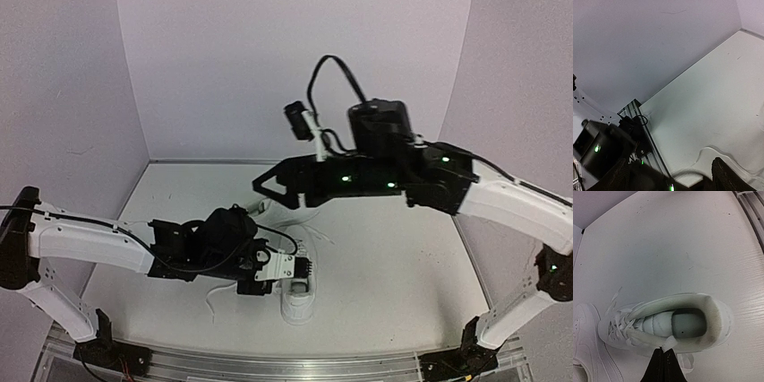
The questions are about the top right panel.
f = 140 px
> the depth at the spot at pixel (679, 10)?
51.5 centimetres
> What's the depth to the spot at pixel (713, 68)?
59.3 centimetres
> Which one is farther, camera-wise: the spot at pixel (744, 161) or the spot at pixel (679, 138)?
the spot at pixel (679, 138)
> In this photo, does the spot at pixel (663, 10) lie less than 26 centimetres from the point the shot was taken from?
nope
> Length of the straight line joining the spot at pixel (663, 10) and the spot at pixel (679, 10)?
7.8 centimetres
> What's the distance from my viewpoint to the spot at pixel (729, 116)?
43.4 centimetres
